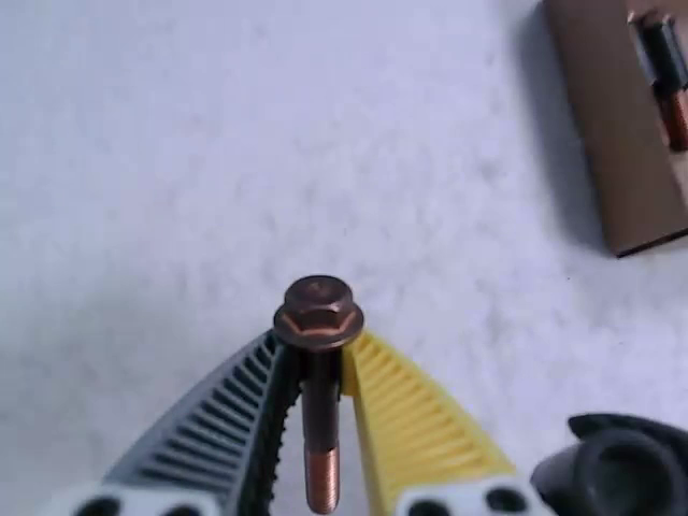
Prompt: Given the spot at pixel column 42, row 344 and the copper bolt seen at column 319, row 314, return the one farther from the camera.
Response: The spot at pixel column 42, row 344

Prompt: I'd like to know the distance between the copper bolt seen at column 319, row 314 and the spot at pixel column 277, row 395. Answer in millimetres.
Response: Approx. 21 mm

Prompt: How distant is the spot at pixel column 42, row 344 from the spot at pixel column 243, row 198 (millimetres)?
Response: Approx. 97 mm

